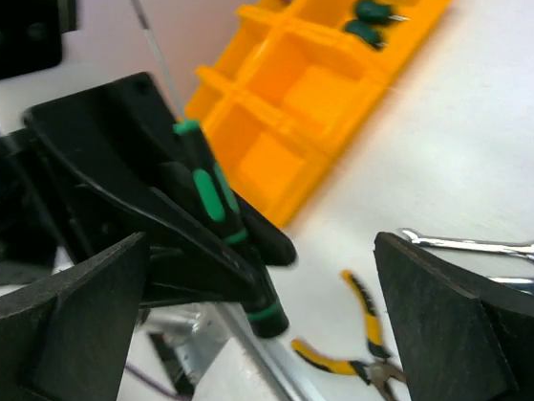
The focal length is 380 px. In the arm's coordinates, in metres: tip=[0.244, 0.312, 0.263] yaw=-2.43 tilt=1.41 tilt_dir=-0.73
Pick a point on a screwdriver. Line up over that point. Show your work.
Screwdriver: pixel (267, 320)
Where the gripper would land: (277, 251)
Error right in the picture ≈ -0.004 m
Error up in the picture ≈ -0.027 m
Picture right, in the arm's axes = (cos(yaw), sin(yaw)) = (cos(-2.43), sin(-2.43)) = (-0.757, -0.653)
Picture up, in the arm's axes = (-sin(yaw), cos(yaw)) = (0.653, -0.757)
Move = error right · picture right + error up · picture up = -0.004 · (-0.757, -0.653) + (-0.027) · (0.653, -0.757) = (-0.015, 0.023) m
Goal = tip + move = (0.244, 0.312) + (-0.015, 0.023) = (0.229, 0.335) m
Distance to move = √((-0.015)² + 0.023²) = 0.027 m
Lined up before the move (within 0.02 m)? 0.027 ≥ 0.02, so no
